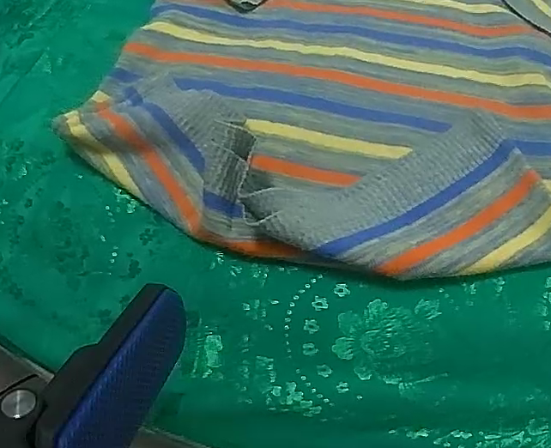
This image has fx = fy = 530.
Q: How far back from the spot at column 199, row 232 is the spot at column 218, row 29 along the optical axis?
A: From the camera, the spot at column 218, row 29 is more distant than the spot at column 199, row 232 by 3.0 inches.
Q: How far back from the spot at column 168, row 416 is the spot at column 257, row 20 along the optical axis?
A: From the camera, the spot at column 257, row 20 is more distant than the spot at column 168, row 416 by 4.2 inches.
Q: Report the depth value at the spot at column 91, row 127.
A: The spot at column 91, row 127 sits 13.9 inches from the camera.
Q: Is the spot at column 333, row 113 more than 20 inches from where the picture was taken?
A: no
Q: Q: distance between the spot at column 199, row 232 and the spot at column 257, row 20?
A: The distance separating the spot at column 199, row 232 and the spot at column 257, row 20 is roughly 7.2 inches.
